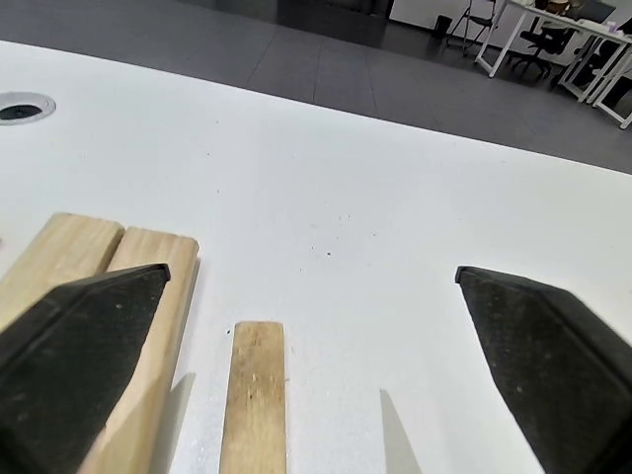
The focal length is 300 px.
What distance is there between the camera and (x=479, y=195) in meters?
0.298

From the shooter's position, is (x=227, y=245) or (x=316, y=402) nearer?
(x=316, y=402)

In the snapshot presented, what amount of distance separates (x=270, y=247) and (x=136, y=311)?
0.389 feet

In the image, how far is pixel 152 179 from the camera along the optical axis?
223mm

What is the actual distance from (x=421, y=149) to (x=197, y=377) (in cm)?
32.3

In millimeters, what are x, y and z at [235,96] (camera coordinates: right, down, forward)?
(-90, -181, 343)

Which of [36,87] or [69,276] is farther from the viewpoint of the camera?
[36,87]

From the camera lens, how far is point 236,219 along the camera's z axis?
21.0cm

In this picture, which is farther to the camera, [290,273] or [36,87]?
[36,87]

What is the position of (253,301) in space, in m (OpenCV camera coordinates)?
(-0.034, 0.027, 0.167)

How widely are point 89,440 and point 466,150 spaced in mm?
416

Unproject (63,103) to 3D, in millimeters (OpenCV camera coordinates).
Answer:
(-226, -137, 269)

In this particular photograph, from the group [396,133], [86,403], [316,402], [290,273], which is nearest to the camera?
[86,403]

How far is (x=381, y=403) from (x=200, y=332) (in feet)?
0.310

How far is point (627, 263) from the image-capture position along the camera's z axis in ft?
0.880

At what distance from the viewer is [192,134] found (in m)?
0.271

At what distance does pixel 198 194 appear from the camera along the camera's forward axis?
22.1 centimetres

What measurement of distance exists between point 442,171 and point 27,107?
1.286 feet

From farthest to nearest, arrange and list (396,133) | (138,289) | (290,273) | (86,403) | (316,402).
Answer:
(396,133)
(290,273)
(316,402)
(138,289)
(86,403)

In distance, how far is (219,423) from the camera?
12.5 cm

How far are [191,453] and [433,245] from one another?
19.9cm

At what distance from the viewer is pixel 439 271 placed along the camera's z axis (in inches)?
8.40

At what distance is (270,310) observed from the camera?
0.165m
